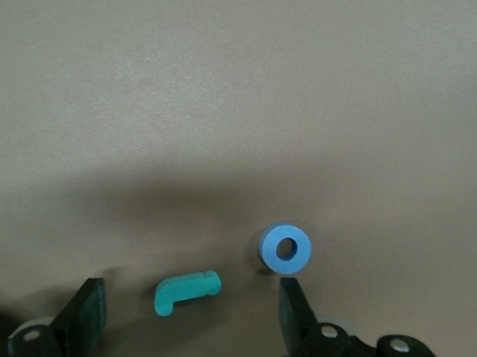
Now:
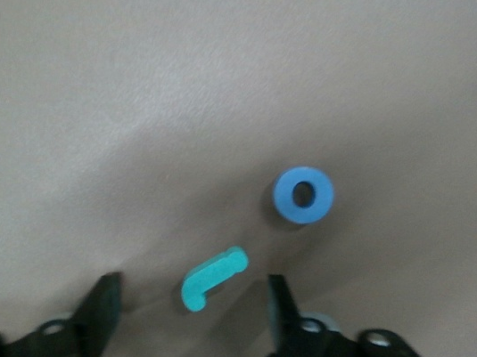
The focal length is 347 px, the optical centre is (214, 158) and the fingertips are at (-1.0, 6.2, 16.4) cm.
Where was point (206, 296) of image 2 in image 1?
[175, 305]
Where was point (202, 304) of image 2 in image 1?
[170, 312]
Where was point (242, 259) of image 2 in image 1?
[216, 284]
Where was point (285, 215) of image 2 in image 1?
[267, 262]
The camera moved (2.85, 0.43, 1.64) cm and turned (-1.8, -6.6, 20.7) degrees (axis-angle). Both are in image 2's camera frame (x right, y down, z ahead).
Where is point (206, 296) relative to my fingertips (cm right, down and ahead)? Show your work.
Match in image 1: (175, 305)
Lens distortion: small
Corrected for the turn = (175, 305) rotated by (1.8, 6.6, -20.7) degrees = (266, 290)
Parallax in x = 266 - 206 = 60 px
Pixels from centre = 266 - 214 = 52 px
Depth = (focal length × move right - pixels from centre × move ahead) / parallax = (347 × 2.85 - 52 × 1.64) / 60 = (988.95 - 85.28) / 60 = 903.67 / 60 = 15.1 cm
Right of the camera = (x - centre x) × depth / focal length = (206 - 214) × 15.1 / 347 = -0.3 cm
Down from the camera = (y - centre y) × depth / focal length = (296 - 158) × 15.1 / 347 = 6.0 cm
Offset = (right, down, depth) - fingertips = (-0.3, 6.0, 15.1) - (-1.0, 6.2, 16.4) = (0.7, -0.2, -1.3) cm
Between the fingers? yes
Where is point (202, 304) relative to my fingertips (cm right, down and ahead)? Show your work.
Match in image 1: (170, 312)
Lens distortion: small
Corrected for the turn = (170, 312) rotated by (1.8, 6.6, -20.7) degrees = (264, 298)
Parallax in x = 264 - 202 = 62 px
Pixels from centre = 264 - 214 = 50 px
Depth = (focal length × move right - pixels from centre × move ahead) / parallax = (347 × 2.85 - 50 × 1.64) / 62 = (988.95 - 82) / 62 = 906.95 / 62 = 14.6 cm
Right of the camera = (x - centre x) × depth / focal length = (202 - 214) × 14.6 / 347 = -0.5 cm
Down from the camera = (y - centre y) × depth / focal length = (304 - 158) × 14.6 / 347 = 6.1 cm
Offset = (right, down, depth) - fingertips = (-0.5, 6.1, 14.6) - (-1.0, 6.2, 16.4) = (0.5, -0.1, -1.8) cm
Between the fingers? yes
